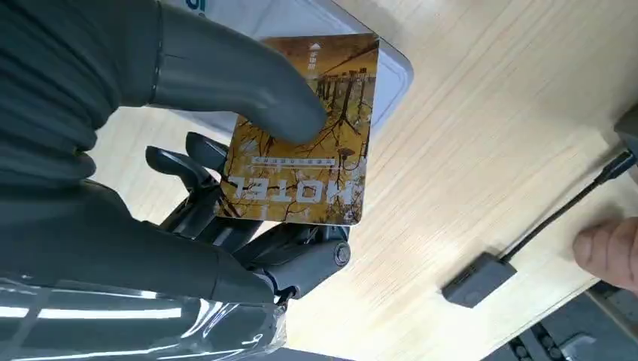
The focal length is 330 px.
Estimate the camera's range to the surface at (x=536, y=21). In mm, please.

207 mm

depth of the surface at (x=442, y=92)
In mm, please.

222 mm

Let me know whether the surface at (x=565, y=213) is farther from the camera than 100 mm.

yes

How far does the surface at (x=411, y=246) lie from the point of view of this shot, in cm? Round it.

31 cm

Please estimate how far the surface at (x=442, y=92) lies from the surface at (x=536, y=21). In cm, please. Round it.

7 cm

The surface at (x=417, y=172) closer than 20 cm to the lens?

no

